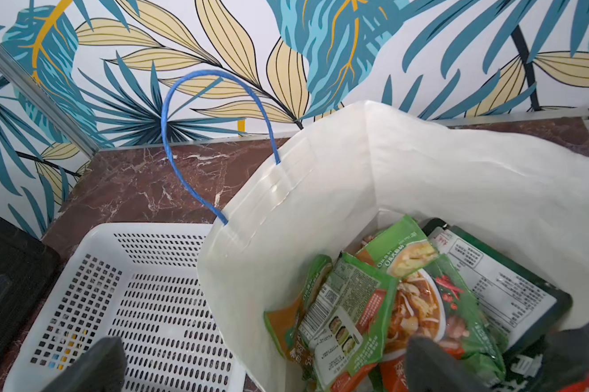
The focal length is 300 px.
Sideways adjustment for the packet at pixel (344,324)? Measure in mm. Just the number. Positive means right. 90
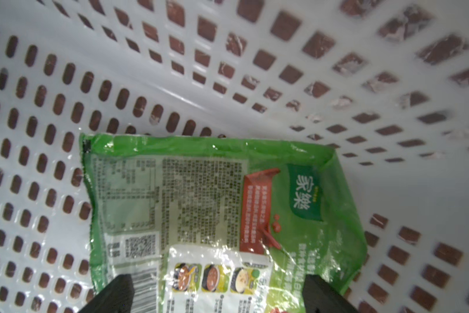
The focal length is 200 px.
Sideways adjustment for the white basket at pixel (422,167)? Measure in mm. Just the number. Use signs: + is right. 86
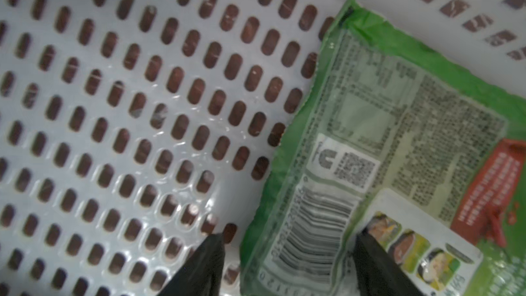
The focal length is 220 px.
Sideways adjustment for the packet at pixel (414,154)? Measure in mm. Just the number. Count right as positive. 52
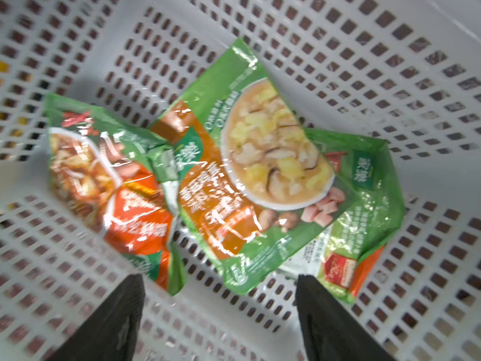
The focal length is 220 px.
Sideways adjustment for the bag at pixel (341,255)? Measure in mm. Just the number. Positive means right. 104
